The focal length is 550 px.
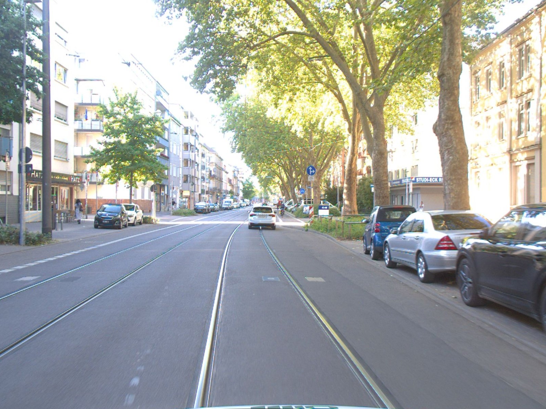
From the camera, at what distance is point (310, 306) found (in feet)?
27.8

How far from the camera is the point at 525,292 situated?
6946 mm

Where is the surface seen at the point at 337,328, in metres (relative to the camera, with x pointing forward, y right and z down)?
(6.87, 0.80, 1.47)

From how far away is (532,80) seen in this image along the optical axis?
3432 centimetres

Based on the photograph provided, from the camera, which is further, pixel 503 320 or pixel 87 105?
pixel 87 105

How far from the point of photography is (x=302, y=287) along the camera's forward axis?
1033 cm

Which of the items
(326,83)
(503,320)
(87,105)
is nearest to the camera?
(503,320)

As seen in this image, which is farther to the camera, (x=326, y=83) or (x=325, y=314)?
(x=326, y=83)

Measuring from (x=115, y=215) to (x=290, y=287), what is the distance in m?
25.2

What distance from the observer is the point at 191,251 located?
59.1 ft

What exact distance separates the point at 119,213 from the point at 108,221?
36.5 inches

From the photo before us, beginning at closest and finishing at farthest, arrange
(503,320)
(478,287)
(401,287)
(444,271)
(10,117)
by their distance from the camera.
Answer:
1. (503,320)
2. (478,287)
3. (401,287)
4. (444,271)
5. (10,117)

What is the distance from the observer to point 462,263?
363 inches

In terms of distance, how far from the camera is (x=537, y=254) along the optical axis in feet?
22.2

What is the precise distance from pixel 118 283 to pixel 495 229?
6.84 metres

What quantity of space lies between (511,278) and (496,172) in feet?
115

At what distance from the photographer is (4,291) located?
9.77 meters

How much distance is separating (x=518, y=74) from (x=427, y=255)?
97.6ft

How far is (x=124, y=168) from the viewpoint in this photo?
144 ft

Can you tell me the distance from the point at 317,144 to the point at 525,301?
64.2 m

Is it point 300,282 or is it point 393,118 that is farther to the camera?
point 393,118

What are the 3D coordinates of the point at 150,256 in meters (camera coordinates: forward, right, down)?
(16.21, -3.61, 1.46)

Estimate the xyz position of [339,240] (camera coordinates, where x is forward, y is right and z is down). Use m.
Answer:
(24.93, 3.01, 1.54)
